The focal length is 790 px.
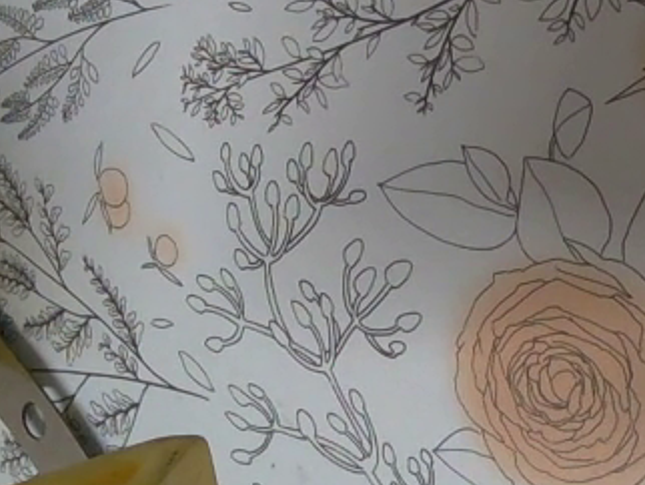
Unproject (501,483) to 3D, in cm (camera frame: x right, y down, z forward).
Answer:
(2.9, 3.9, 12.9)

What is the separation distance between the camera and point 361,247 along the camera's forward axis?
139 millimetres

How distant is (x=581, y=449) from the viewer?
119 millimetres

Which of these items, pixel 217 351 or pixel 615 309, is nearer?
pixel 615 309

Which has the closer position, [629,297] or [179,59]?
[629,297]

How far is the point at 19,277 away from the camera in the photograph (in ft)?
0.68

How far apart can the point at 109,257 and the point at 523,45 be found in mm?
108

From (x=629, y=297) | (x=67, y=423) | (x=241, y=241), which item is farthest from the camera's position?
(x=67, y=423)

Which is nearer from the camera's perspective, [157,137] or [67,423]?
[157,137]

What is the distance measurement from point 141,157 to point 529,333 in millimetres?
93

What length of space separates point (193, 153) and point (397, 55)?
5.2 cm

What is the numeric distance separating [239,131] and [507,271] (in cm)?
6.1

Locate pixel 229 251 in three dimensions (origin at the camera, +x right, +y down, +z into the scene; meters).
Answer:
(-0.018, 0.001, 0.160)

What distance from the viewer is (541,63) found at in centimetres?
11.3

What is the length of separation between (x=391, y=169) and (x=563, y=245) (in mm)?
33

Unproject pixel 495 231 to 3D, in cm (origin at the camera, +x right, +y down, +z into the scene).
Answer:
(2.7, -0.2, 12.2)

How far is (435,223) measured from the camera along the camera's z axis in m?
0.13

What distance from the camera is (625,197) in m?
0.11

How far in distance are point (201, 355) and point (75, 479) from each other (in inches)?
3.28

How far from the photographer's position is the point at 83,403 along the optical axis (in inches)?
7.73

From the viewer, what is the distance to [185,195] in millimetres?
165

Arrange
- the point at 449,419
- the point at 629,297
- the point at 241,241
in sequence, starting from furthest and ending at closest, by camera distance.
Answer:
the point at 241,241
the point at 449,419
the point at 629,297

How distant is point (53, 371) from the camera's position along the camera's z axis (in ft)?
0.66
